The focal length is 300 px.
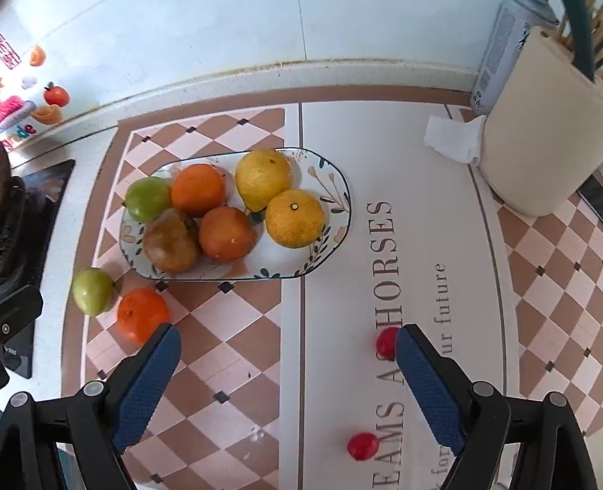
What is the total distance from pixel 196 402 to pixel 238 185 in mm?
236

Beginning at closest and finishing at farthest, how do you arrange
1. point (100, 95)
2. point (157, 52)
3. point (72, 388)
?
1. point (72, 388)
2. point (157, 52)
3. point (100, 95)

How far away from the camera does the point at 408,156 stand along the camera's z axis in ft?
1.157

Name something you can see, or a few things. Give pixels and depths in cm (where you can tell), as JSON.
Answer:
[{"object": "paper roll", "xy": [553, 126]}, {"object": "loose orange", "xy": [141, 315], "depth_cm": 26.3}, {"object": "loose green apple", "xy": [93, 291], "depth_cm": 28.1}, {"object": "spray can", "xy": [510, 40]}, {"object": "patterned oval plate", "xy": [328, 237], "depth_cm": 30.5}]

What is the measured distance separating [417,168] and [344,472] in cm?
35.8

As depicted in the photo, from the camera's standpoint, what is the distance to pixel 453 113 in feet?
1.235

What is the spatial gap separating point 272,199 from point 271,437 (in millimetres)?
240

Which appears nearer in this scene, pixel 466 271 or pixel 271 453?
pixel 271 453

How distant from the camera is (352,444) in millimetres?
231

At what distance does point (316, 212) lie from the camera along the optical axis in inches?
11.05

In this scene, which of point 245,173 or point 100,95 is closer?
point 245,173

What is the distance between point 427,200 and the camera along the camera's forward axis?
1.079ft

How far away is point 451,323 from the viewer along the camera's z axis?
0.909 feet

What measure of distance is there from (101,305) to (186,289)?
0.113m

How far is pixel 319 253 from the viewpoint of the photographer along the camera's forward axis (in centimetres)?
29.6

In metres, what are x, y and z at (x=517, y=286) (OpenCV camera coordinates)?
(0.256, 0.049, 0.281)

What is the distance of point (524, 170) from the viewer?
261 mm

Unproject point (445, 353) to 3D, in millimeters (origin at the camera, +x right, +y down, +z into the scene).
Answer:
(150, 111, 267)
